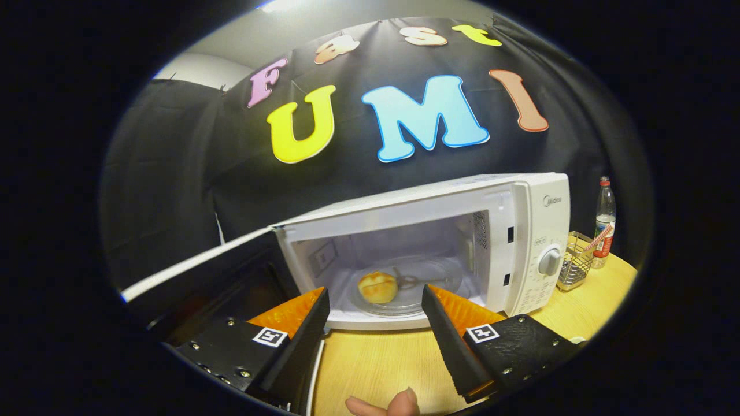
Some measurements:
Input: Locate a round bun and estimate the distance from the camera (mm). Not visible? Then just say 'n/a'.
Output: [378, 286], 279 mm
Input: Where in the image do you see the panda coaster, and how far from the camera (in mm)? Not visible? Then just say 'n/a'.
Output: n/a
